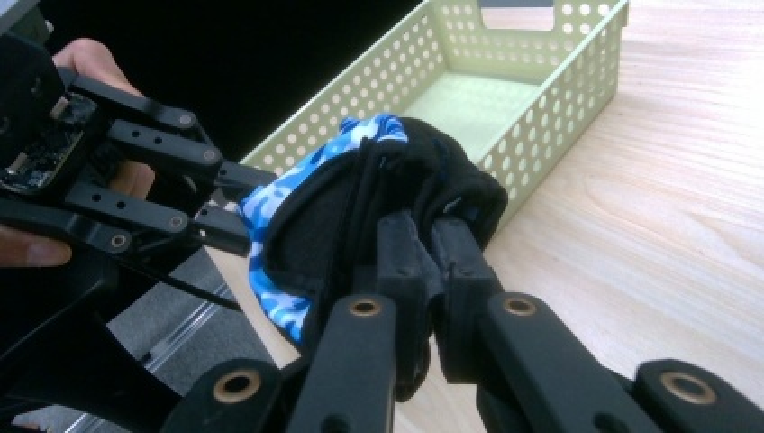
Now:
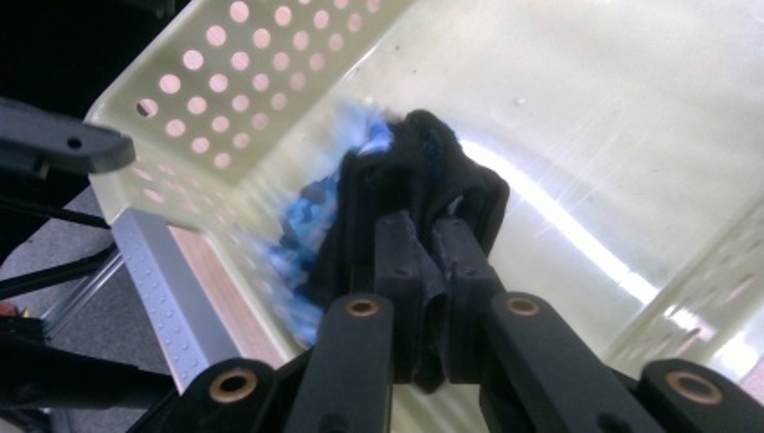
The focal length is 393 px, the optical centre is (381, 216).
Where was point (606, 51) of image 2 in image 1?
[488, 127]
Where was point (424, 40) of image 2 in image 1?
hidden
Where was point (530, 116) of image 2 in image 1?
hidden
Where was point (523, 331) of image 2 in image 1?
on the gripper
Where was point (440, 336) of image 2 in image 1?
on the gripper
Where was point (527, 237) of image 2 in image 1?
hidden
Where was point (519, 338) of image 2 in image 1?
on the gripper
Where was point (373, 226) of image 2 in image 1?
on the gripper
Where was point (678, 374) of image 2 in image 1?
on the gripper
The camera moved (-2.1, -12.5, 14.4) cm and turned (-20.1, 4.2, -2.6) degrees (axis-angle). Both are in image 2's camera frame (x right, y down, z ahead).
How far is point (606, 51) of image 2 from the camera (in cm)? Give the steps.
Match in image 1: (488, 127)
Lens distortion: small
Without the rotation = (488, 127) rotated by (20.1, -4.2, 2.6) degrees = (479, -29)
Parallax in x = 479 - 606 = -127 px
Pixels from centre = 479 - 381 = 98 px
Depth = (focal length * move right - pixels from centre * move ahead) / parallax = (393 * (-2.1) - 98 * 14.4) / (-127) = (-825.3 - 1411.2) / (-127) = -2236.5 / (-127) = 17.6 cm
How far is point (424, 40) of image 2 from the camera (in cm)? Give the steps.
Match in image 1: hidden, so can't triangulate
Depth by eye ≈ 21.6 cm
